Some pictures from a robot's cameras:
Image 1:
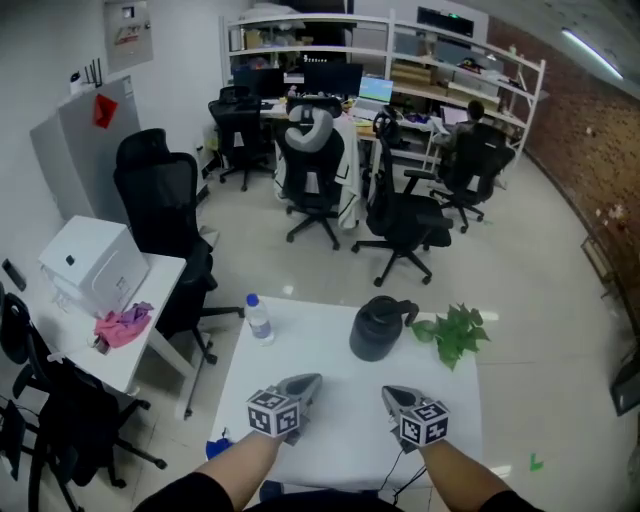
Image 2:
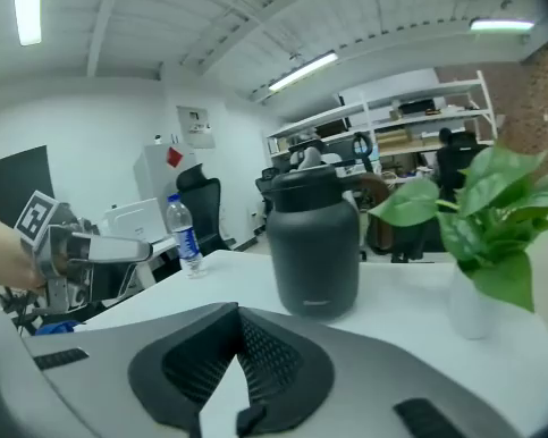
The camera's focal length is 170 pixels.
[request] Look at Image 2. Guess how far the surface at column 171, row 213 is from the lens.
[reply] 1.3 ft
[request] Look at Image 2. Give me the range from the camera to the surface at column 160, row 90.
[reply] 5.2 ft
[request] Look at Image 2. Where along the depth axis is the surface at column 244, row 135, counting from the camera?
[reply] 9.4 ft
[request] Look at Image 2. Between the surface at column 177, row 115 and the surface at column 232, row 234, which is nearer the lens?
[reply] the surface at column 177, row 115
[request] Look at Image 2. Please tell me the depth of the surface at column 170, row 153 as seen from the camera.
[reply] 4.4 ft
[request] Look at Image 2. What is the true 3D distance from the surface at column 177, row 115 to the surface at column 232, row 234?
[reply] 5.9 ft
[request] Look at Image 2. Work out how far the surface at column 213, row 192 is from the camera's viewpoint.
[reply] 3.9 ft
